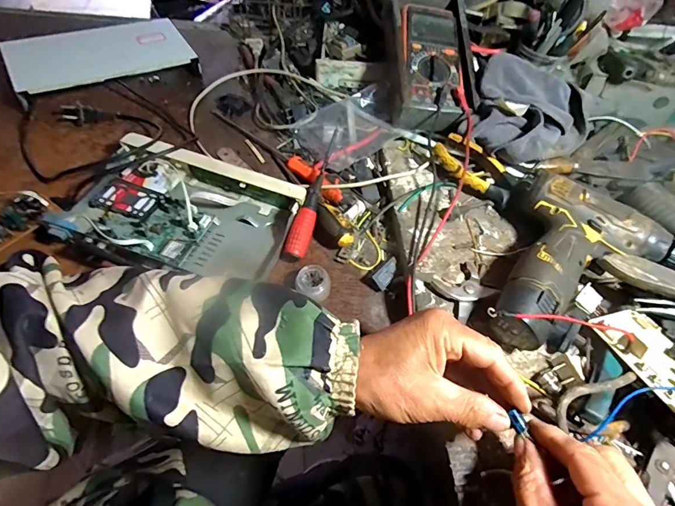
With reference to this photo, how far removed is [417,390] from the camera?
0.263 metres

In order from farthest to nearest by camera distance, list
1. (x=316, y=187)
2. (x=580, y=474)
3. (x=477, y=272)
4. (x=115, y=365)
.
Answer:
(x=316, y=187) > (x=477, y=272) > (x=115, y=365) > (x=580, y=474)

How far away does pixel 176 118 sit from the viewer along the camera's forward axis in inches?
21.90

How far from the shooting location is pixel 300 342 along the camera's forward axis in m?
0.273

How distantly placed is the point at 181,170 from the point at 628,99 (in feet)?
1.953

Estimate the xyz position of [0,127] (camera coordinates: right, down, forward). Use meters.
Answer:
(-0.414, -0.156, 0.518)

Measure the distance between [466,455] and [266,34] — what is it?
0.684 m

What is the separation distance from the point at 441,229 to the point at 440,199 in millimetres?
50

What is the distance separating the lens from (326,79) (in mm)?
606

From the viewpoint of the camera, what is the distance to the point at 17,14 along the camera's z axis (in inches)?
25.94

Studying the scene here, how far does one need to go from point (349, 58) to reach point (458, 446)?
537 mm

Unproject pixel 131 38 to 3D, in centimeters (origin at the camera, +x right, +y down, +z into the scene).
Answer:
(-29.2, -30.6, 58.7)

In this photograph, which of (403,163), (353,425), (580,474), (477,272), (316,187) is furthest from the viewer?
(353,425)

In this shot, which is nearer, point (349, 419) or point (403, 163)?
point (403, 163)

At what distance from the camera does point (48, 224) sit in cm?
39.5

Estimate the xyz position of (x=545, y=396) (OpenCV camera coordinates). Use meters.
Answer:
(0.175, 0.120, 0.325)

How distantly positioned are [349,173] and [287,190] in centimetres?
9.1

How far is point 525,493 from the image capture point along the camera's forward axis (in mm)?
236

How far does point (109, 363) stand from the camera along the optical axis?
0.887ft

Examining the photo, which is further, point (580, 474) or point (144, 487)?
point (144, 487)

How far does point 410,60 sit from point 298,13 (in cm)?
25.4

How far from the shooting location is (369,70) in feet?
1.942

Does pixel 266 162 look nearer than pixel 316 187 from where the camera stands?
No
